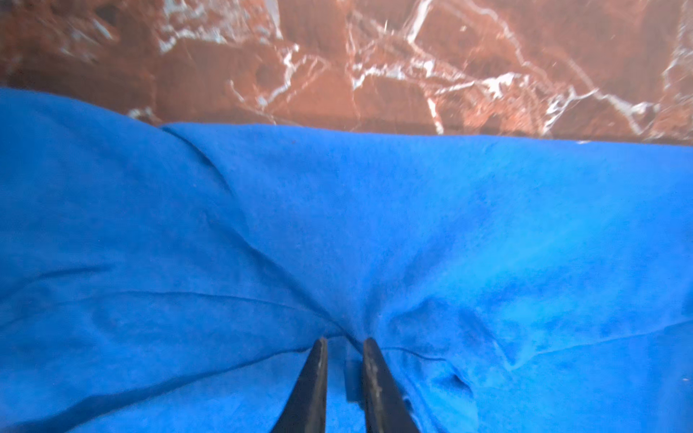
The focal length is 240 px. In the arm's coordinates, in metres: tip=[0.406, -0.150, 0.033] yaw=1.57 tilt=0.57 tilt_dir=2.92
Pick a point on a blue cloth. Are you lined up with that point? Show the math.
Blue cloth: at (196, 247)
Going straight down, the gripper lands at: (339, 344)
Error right in the image ≈ -0.060 m
Error up in the image ≈ 0.039 m
Image right, in the arm's axes = (cos(yaw), sin(yaw)) = (cos(1.57), sin(1.57)) = (0.001, 1.000)
Image up, in the arm's axes = (-sin(yaw), cos(yaw)) = (-1.000, 0.001)
Move = error right × image right + error up × image up = -0.060 × (0.001, 1.000) + 0.039 × (-1.000, 0.001) = (-0.039, -0.060) m
Goal = tip + move = (0.406, -0.150) + (-0.039, -0.060) = (0.367, -0.210) m
Distance to move = √((-0.039)² + (-0.060)²) = 0.072 m
Lined up (within 0.02 m)? 0.072 ≥ 0.02, so no
